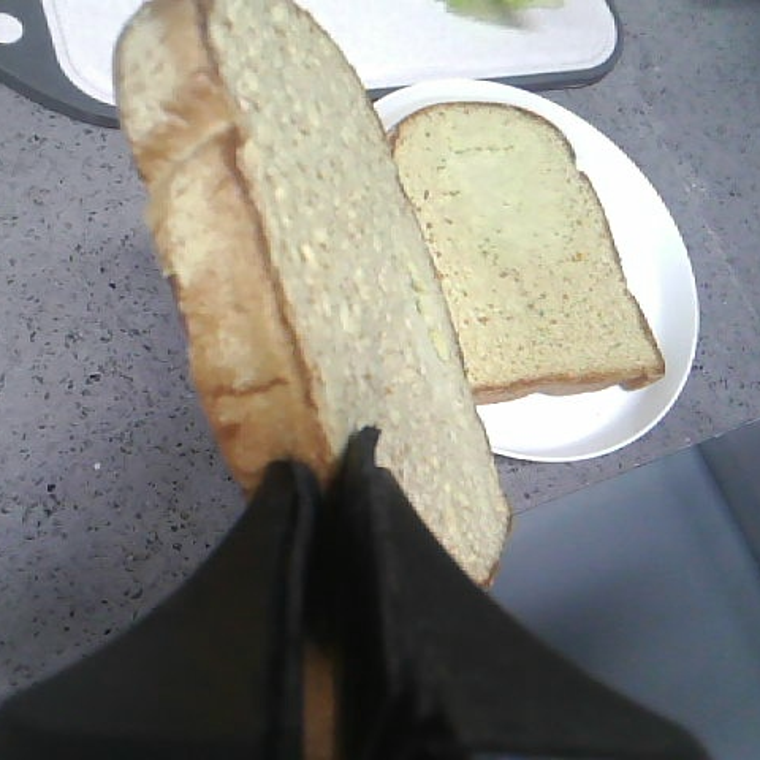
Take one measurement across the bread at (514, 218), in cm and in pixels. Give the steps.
Real size ≈ 13.5 cm
Edge pixels: (476, 103), (573, 391)
Apparent size = √((573 − 476)² + (391 − 103)²) = 304 px
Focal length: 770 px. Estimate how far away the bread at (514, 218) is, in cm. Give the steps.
Depth = focal length × real size / apparent size = 770 × 13.5 / 304 = 34.2 cm
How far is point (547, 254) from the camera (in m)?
0.334
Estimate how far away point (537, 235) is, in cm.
33.6
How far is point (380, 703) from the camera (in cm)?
7.2
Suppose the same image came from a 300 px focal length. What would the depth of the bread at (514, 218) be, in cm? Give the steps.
Depth = focal length × real size / apparent size = 300 × 13.5 / 304 = 13.3 cm
